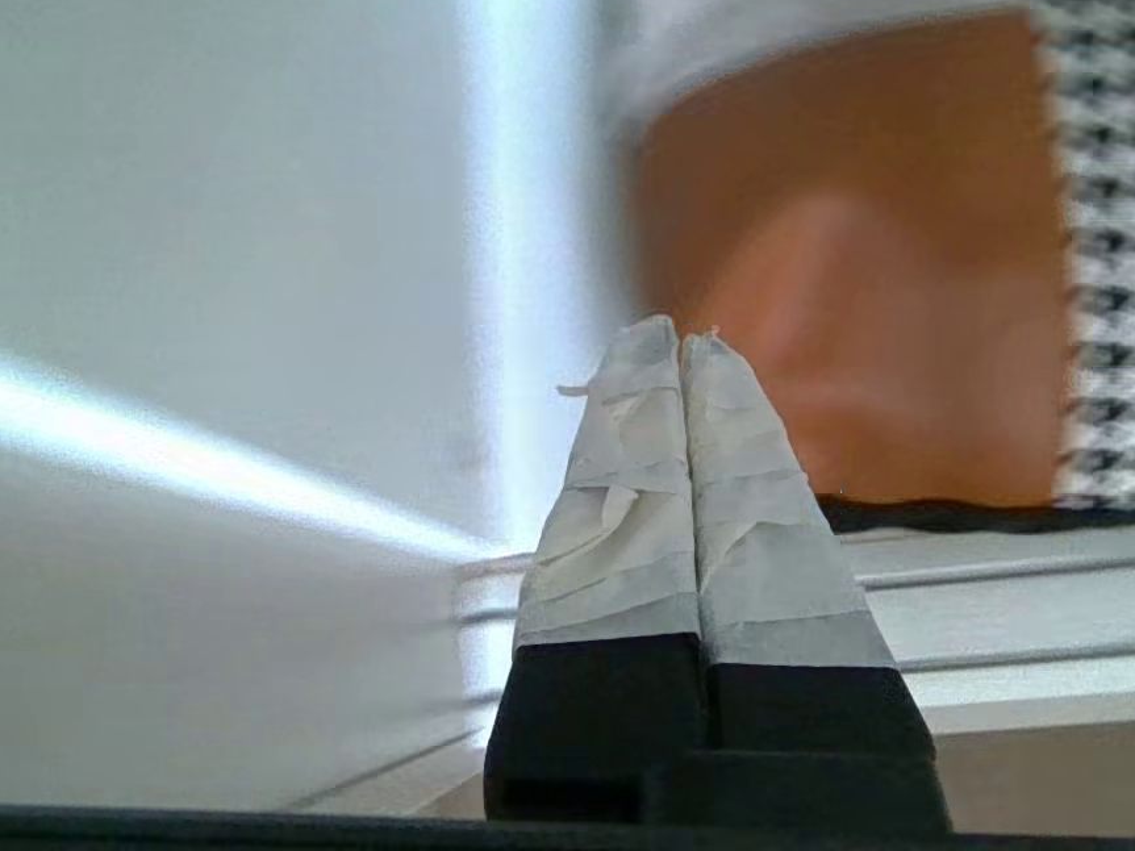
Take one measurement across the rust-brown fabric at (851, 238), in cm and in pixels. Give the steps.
True size: about 20.3 cm
Edges: (822, 46), (892, 501)
Size in the image = sqrt((892 - 822)^2 + (501 - 46)^2) = 460 px
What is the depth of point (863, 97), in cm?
36.1
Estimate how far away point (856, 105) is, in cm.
36.0
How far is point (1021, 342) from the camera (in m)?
0.33
